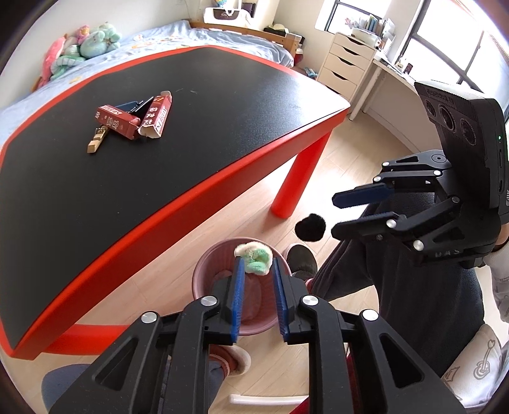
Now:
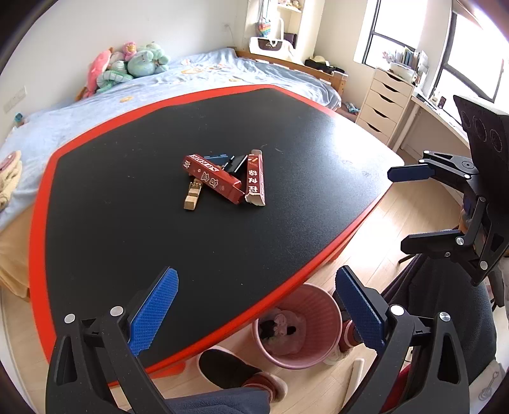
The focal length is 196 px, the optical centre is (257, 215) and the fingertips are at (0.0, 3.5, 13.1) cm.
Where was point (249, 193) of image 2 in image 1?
[143, 125]
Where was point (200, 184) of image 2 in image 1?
[105, 129]
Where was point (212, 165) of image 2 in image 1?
[118, 110]
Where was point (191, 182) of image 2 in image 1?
[98, 129]
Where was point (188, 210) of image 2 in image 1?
[91, 153]
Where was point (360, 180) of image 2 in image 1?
[285, 111]
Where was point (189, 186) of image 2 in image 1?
[95, 133]
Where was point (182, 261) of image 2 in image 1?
[69, 203]
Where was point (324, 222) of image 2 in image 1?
[226, 147]
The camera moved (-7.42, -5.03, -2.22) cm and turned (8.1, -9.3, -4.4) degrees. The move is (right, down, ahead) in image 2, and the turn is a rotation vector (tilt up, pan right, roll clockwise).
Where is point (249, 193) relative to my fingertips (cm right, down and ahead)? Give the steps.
In image 1: (143, 125)
Lens distortion: too large to triangulate
Depth ≈ 21.0 cm
Right of the camera = (x − centre x) × depth / focal length = (249 − 257) × 21.0 / 196 = -0.9 cm
Down from the camera = (y − centre y) × depth / focal length = (193 − 215) × 21.0 / 196 = -2.4 cm
Offset = (right, down, depth) − fingertips = (-0.9, -2.4, 21.0) − (0.0, 3.5, 13.1) = (-0.9, -5.9, 7.9) cm
Between the fingers? no
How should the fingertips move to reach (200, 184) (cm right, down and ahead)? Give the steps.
In image 1: (105, 129)
Lens distortion: too large to triangulate
Depth ≈ 22.0 cm
Right of the camera ≈ -6.6 cm
Down from the camera ≈ -3.5 cm
Offset = (right, down, depth) − fingertips = (-6.6, -3.5, 22.0) − (0.0, 3.5, 13.1) = (-6.6, -7.0, 8.9) cm
Between the fingers? no
